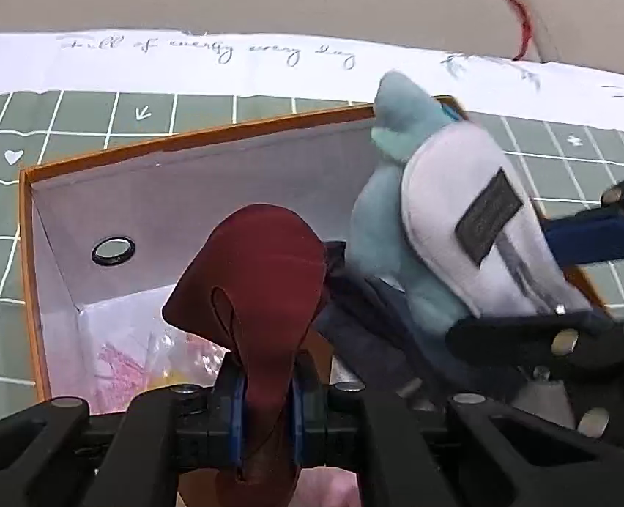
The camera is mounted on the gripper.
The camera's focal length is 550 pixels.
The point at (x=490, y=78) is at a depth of 45.7 cm.
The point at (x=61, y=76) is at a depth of 37.9 cm.
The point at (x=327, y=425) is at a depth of 10.0 cm.
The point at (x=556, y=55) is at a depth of 55.9 cm.
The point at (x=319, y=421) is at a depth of 10.0 cm.
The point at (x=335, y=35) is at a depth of 47.6 cm.
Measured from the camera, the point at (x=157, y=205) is 24.9 cm away.
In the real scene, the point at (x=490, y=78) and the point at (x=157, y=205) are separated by 34.0 cm, point to point.
